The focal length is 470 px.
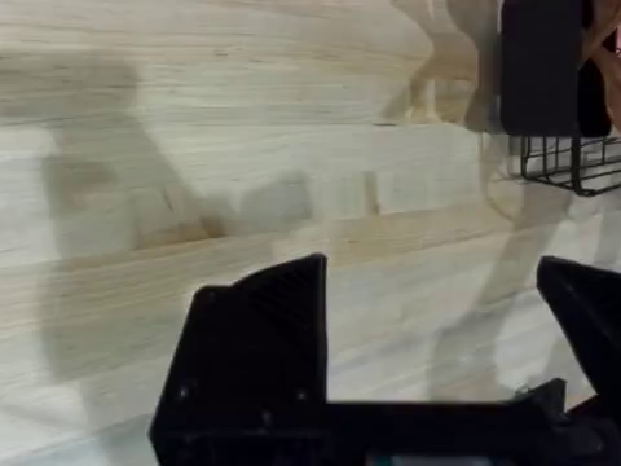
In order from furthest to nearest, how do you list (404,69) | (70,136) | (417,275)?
(417,275), (404,69), (70,136)

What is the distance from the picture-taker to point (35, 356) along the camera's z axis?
1.122 feet

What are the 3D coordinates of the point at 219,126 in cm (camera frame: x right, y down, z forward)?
(-7.4, -8.7, 38.7)

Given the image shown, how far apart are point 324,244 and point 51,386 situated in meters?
0.25

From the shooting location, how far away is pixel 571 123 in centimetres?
43.0

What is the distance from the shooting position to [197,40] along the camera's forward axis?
0.37 m

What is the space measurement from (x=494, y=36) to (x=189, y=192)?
0.39 meters

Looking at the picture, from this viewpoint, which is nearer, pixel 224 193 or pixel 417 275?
pixel 224 193

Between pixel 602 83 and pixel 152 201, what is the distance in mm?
401

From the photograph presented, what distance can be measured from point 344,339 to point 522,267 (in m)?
0.29

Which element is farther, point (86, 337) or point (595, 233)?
point (595, 233)

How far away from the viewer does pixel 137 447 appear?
15.29 inches

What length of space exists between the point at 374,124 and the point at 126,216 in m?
0.25

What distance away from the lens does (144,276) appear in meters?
0.37

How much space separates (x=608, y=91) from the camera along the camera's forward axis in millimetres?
391

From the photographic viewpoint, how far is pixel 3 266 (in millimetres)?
325

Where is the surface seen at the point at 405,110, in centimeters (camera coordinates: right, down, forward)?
(9.8, -12.5, 48.1)

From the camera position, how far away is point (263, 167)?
0.41 metres

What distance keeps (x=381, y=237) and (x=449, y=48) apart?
0.706 feet

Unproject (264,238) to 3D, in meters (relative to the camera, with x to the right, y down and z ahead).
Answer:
(-0.041, 0.005, 0.420)

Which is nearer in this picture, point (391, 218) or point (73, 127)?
point (73, 127)

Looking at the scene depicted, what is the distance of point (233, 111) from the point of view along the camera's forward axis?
1.281ft

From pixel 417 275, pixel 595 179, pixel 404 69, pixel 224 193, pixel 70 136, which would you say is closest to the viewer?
pixel 70 136
